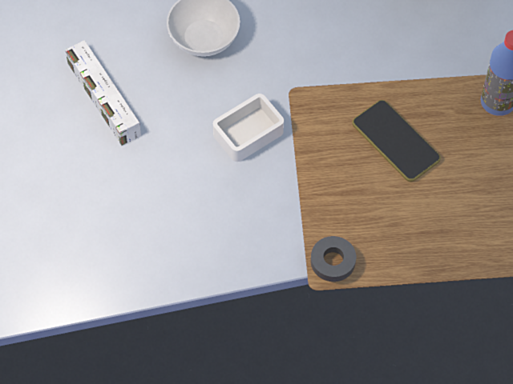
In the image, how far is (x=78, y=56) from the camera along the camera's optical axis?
8.509ft

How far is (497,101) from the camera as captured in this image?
2.56 metres

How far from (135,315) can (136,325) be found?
3.322ft

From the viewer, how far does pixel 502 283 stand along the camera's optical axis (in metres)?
3.49

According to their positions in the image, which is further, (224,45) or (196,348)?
(196,348)

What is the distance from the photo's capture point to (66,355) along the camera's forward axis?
3409mm

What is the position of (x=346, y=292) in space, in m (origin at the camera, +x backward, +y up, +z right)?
(-3.482, -0.223, 0.200)

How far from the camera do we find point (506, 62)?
2.47m

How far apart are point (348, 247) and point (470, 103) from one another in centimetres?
34.8

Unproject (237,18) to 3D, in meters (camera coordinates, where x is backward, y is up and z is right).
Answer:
(-2.629, 0.290, -0.032)

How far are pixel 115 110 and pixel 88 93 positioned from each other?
3.14 inches

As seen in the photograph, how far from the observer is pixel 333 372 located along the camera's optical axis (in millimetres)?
3392

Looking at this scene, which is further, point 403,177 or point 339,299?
point 339,299

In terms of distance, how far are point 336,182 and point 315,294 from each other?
3.207ft

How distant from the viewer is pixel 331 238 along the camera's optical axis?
2464 mm

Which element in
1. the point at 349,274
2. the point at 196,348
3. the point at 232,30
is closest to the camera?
the point at 349,274

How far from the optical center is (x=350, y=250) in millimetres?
2453
